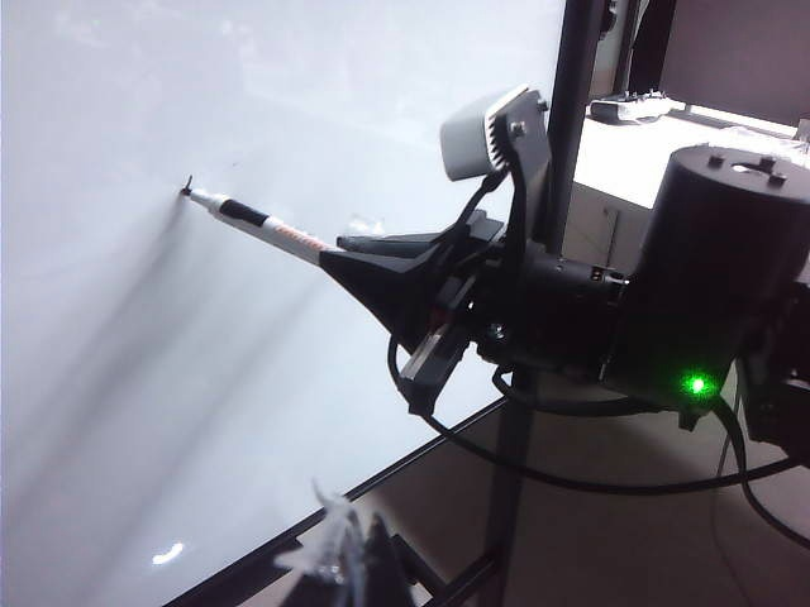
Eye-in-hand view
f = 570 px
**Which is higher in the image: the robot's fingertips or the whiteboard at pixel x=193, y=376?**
the whiteboard at pixel x=193, y=376

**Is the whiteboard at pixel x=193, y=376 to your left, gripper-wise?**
yes

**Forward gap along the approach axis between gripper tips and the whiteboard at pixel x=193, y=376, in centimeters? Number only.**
26.5

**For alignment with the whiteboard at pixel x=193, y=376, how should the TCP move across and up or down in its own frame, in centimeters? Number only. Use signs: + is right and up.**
-15.0, -16.2

